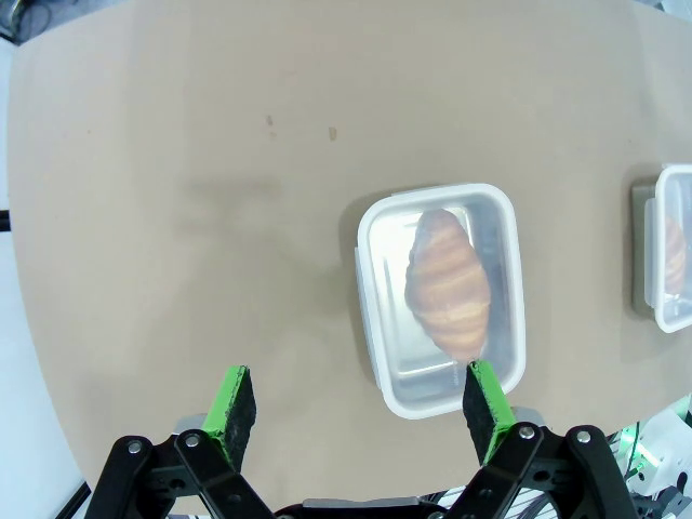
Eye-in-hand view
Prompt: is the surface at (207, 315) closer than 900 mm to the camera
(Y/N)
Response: Y

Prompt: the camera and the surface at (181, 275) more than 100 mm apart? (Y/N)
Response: Y

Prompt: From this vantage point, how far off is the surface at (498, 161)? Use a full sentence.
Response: From where the picture was taken, the surface at (498, 161) is about 354 mm away.

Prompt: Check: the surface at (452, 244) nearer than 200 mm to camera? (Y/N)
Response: N

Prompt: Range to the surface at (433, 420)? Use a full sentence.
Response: The range from the camera to the surface at (433, 420) is 389 mm.

